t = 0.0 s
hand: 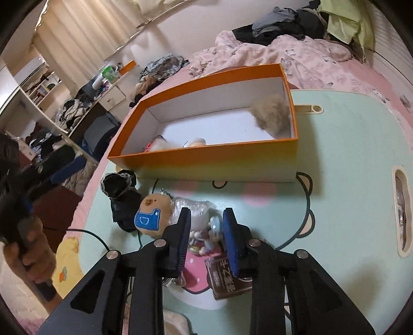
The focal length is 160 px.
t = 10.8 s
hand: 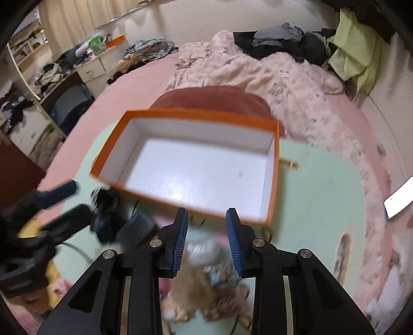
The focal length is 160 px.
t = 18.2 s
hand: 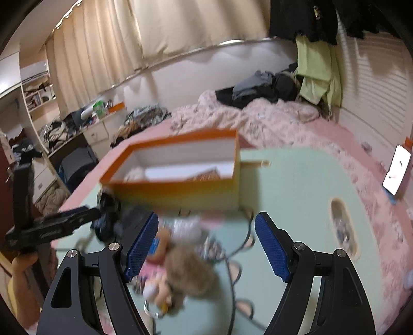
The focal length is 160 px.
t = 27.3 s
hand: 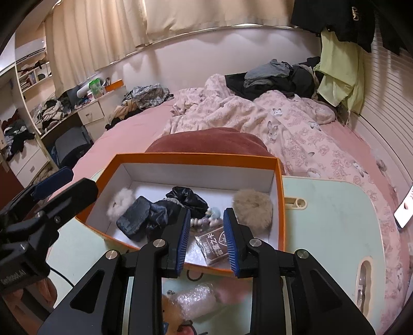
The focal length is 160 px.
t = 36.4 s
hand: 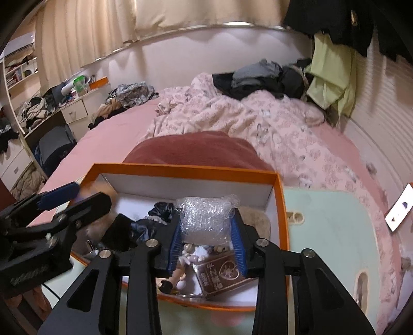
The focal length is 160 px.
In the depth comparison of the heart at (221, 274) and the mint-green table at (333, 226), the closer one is the heart.
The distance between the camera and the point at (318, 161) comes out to 14.7 inches.
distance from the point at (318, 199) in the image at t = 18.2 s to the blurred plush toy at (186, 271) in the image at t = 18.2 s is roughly 7.6 inches
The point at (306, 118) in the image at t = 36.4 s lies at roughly 25.9 inches from the camera.
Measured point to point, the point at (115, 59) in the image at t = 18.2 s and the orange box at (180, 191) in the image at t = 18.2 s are 60.8 inches apart.
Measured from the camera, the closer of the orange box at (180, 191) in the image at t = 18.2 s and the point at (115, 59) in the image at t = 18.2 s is the orange box at (180, 191) in the image at t = 18.2 s.
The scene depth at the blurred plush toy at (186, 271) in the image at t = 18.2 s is 4.8 inches.
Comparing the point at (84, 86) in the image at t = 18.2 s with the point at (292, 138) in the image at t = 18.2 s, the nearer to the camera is the point at (292, 138) in the image at t = 18.2 s.
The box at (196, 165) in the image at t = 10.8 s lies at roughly 8.8 inches from the camera.
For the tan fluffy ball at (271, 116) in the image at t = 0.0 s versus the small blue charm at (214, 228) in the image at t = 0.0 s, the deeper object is the tan fluffy ball.
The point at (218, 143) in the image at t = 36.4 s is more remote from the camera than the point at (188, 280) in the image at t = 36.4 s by 5.9 inches.
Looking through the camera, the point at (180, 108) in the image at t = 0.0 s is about 9.4 inches away.
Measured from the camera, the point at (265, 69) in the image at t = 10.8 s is 16.2 inches away.
